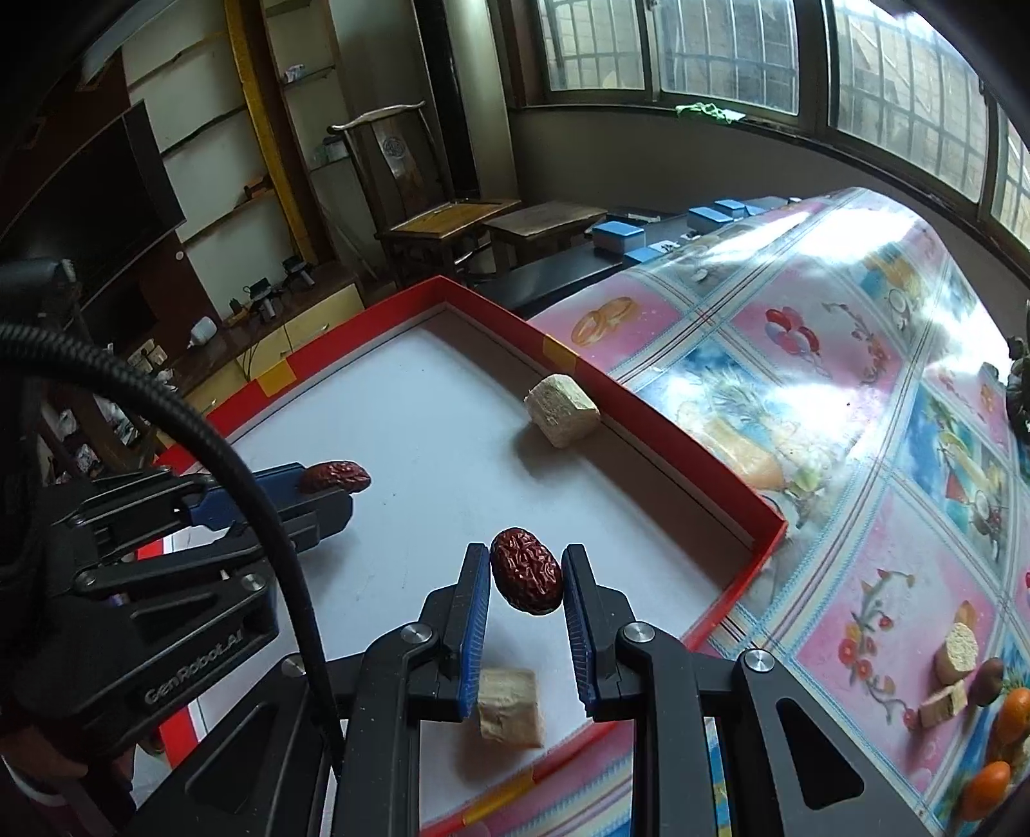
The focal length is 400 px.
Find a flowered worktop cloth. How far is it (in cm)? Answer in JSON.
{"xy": [817, 341], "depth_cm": 21.3}
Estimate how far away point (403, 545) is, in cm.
16.2
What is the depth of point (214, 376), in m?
1.19
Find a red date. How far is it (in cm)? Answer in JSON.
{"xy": [527, 573], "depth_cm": 11.1}
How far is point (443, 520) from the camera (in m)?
0.17
